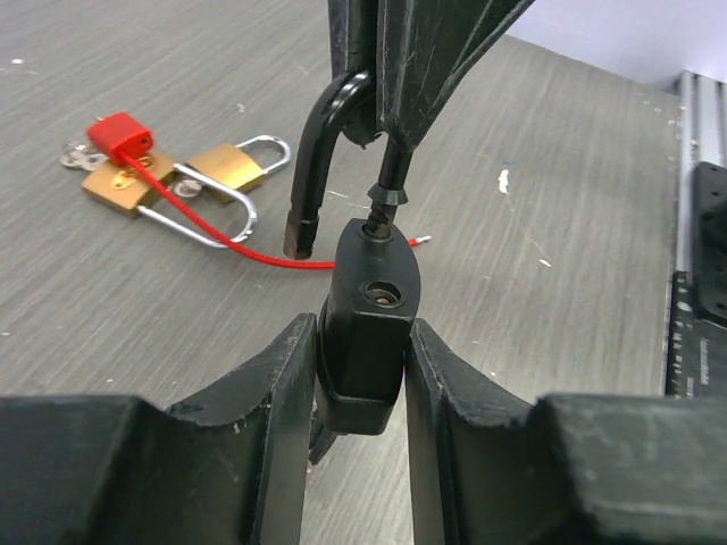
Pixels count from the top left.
### Identify the one closer to the camera: the spot at (600, 307) or the spot at (231, 395). Reply in plain English.
Of the spot at (231, 395) and the spot at (600, 307), the one nearer the lens is the spot at (231, 395).

### Tell me how far it is between the spot at (641, 21) and the spot at (588, 118). Reply in plain English.
The real-world distance between the spot at (641, 21) and the spot at (588, 118) is approximately 7.8 in.

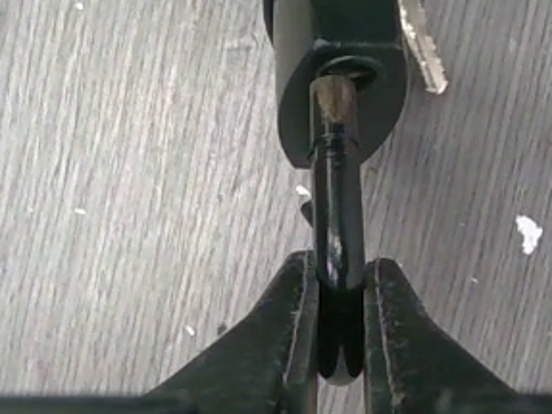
### Tell me how far it is between the spot at (474, 16) and the spot at (75, 176). Reply in plain English.
The real-world distance between the spot at (474, 16) and the spot at (75, 176) is approximately 4.6 in.

